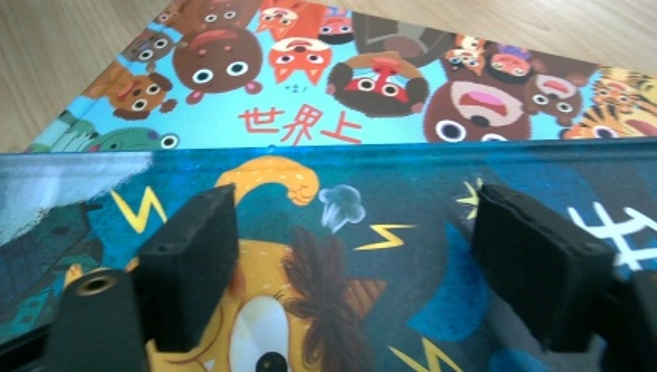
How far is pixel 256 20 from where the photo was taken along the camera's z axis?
0.569 ft

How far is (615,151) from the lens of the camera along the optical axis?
12.3 centimetres

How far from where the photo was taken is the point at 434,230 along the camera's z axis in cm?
10.7

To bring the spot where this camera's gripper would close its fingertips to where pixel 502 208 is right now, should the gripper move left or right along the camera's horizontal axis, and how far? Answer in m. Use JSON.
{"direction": "right", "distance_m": 0.031}

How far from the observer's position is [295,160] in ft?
0.397

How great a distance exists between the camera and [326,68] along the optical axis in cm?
15.6

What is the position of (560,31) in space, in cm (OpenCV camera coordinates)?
(14.0, -9.3, 20.1)

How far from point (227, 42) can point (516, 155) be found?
0.456ft

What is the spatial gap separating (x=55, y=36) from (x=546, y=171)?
266 mm

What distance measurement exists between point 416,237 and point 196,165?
3.14 inches

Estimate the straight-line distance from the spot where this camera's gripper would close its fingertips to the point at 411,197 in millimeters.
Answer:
19

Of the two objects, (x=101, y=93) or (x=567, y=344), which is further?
(x=101, y=93)

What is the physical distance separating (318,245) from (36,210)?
0.312 feet

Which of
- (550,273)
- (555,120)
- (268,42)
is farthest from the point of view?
(268,42)

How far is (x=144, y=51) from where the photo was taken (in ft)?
0.531

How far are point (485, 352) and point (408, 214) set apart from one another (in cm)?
4.4

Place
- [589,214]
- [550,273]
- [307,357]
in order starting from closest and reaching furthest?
[550,273] → [307,357] → [589,214]

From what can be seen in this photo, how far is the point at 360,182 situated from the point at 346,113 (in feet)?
0.127

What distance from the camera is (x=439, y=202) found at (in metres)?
0.112

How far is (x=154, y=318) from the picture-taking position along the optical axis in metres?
0.062

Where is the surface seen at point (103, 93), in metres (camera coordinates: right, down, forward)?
(-0.100, -0.041, 0.148)

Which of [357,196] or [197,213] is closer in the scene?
[197,213]

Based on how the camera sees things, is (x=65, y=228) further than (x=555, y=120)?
No

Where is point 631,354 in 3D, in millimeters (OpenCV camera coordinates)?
(49, 27, 54)

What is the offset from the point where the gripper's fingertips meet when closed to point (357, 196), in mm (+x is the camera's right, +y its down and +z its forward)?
(1, -3, 1)

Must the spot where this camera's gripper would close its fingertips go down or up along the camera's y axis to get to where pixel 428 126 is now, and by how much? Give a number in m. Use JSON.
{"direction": "up", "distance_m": 0.031}

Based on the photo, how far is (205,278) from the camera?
71 mm
